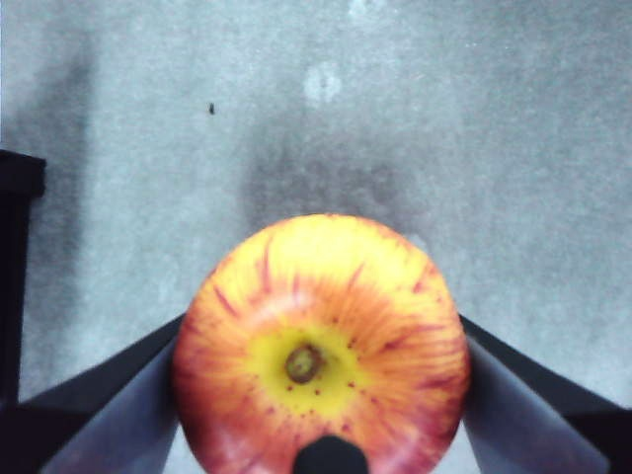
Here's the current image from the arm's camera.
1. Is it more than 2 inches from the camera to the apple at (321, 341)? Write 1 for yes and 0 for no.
1
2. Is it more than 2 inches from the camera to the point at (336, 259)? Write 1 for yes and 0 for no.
1
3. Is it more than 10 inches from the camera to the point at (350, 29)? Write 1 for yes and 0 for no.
0
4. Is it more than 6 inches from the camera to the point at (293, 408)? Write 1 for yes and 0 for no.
0
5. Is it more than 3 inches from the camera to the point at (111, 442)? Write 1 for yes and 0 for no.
1
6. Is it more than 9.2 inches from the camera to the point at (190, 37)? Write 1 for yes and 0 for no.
0
